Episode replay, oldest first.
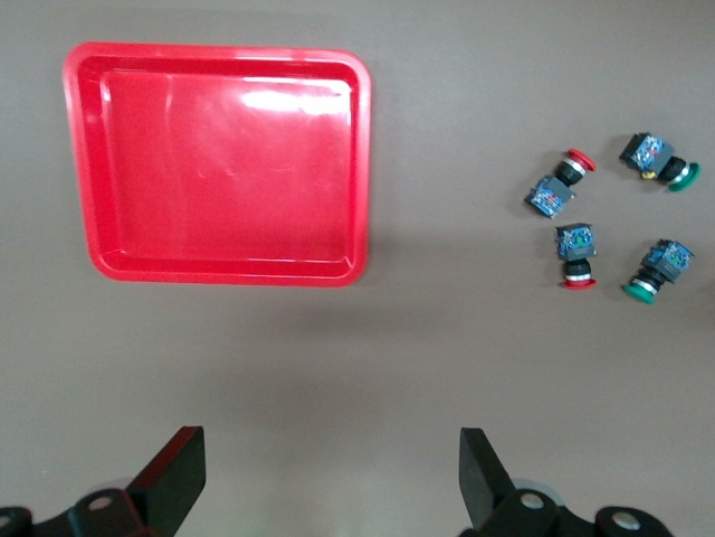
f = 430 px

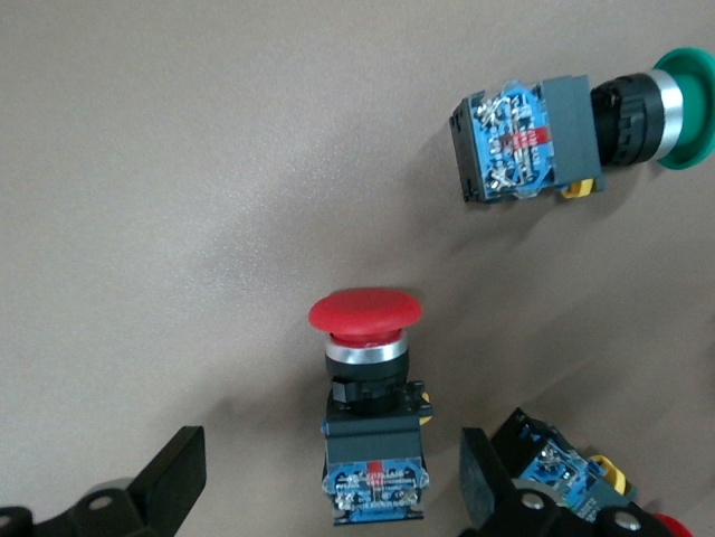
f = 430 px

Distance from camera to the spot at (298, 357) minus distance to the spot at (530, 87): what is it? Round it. The camera's distance to the spot at (298, 357) is greater than its distance to the spot at (530, 87) by 4 cm.
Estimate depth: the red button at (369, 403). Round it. The distance between the camera and the red button at (369, 403) comes out to 14 cm.
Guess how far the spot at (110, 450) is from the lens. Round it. From the look of it, the spot at (110, 450) is 17 cm from the camera.
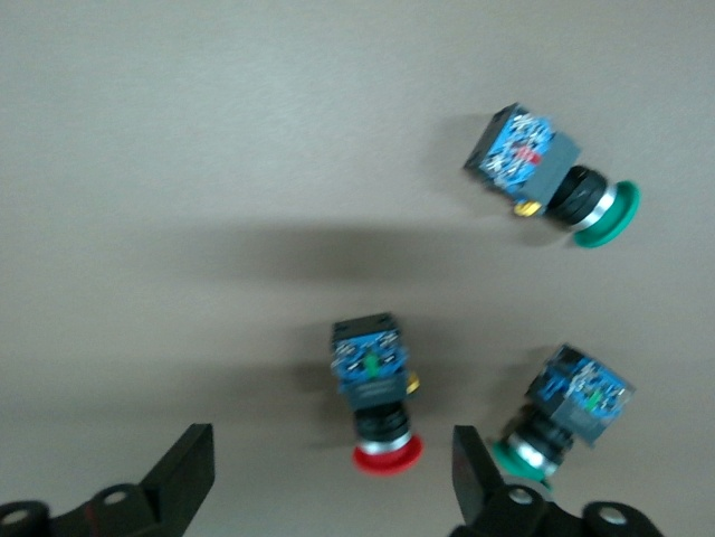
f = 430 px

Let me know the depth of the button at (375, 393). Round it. In camera coordinates, the button at (375, 393) has a depth of 22 cm.
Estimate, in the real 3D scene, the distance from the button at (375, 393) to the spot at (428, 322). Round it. As the crow flies, the button at (375, 393) to the spot at (428, 322) is 5 cm.
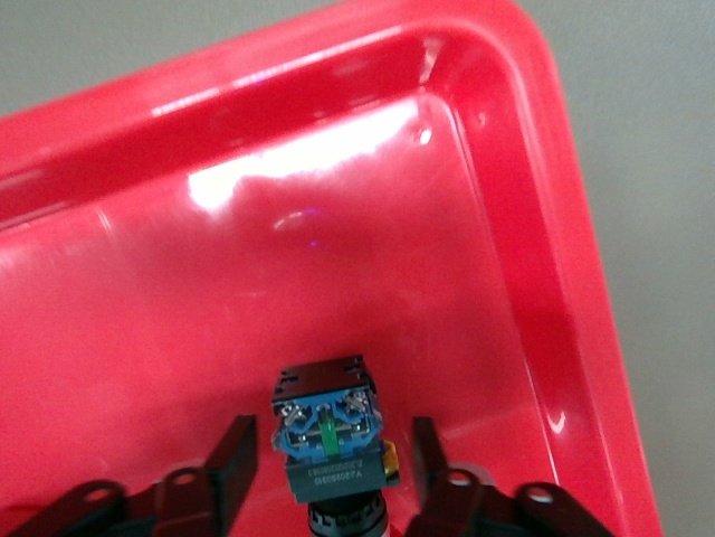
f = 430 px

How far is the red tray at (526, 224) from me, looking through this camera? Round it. The z-distance from the camera to the red tray at (526, 224) is 15 cm.
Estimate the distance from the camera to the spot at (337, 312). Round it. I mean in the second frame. Relative to the camera, the spot at (337, 312) sits at a depth of 14 cm.
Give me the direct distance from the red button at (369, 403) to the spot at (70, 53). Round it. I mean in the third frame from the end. The distance separating the red button at (369, 403) and the spot at (70, 53) is roughly 16 cm.
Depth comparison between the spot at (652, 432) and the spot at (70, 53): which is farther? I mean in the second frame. In terms of distance to the camera, between the spot at (652, 432) and the spot at (70, 53) the larger belongs to the spot at (652, 432).
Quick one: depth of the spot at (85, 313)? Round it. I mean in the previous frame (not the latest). The scene depth at the spot at (85, 313) is 22 cm.
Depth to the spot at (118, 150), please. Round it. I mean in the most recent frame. The spot at (118, 150) appears at a camera distance of 13 cm.
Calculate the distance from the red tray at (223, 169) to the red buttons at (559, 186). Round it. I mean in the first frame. The 3D distance between the red tray at (223, 169) and the red buttons at (559, 186) comes to 39 cm.
